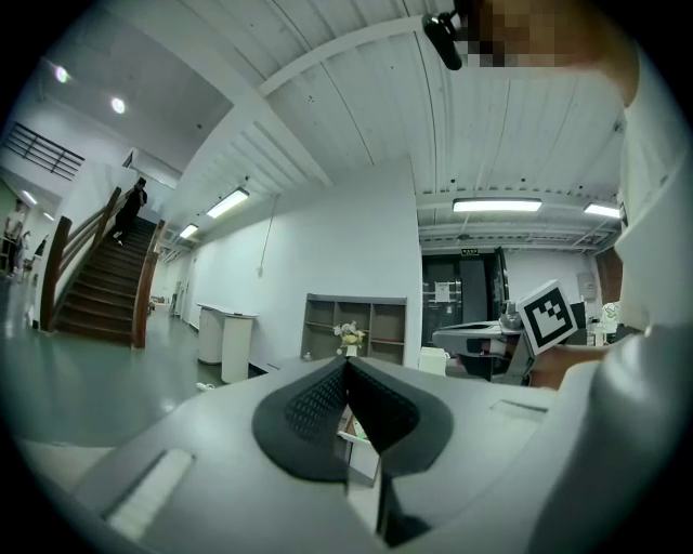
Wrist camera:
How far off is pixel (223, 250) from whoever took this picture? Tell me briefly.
2.78 metres from the camera.

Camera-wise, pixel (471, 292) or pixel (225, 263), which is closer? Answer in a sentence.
Pixel (225, 263) is closer.

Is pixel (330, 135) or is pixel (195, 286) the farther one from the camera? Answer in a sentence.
The more distant is pixel (195, 286).

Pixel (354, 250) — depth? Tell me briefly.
Somewhere near 1.51 metres.

